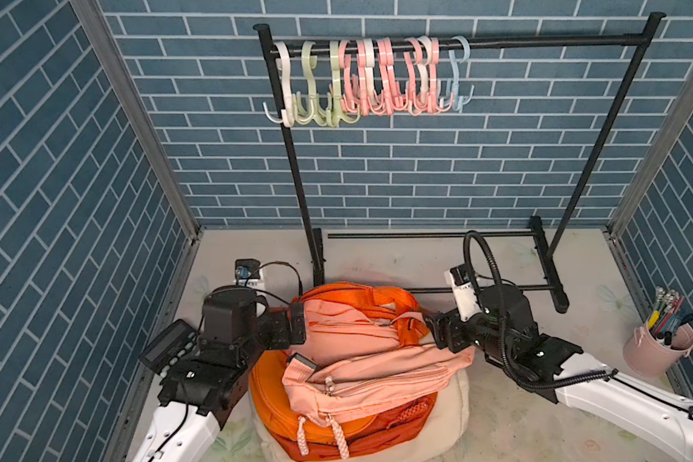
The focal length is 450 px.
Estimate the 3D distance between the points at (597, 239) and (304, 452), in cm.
96.6
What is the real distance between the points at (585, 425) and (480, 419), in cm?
20.9
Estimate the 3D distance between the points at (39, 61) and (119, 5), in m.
0.198
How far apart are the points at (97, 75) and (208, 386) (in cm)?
72.5
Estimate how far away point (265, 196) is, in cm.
118.5
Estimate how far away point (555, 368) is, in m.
0.590
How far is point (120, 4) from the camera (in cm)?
82.9
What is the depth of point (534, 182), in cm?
114.9
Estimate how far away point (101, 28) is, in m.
0.839
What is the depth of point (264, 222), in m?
1.265
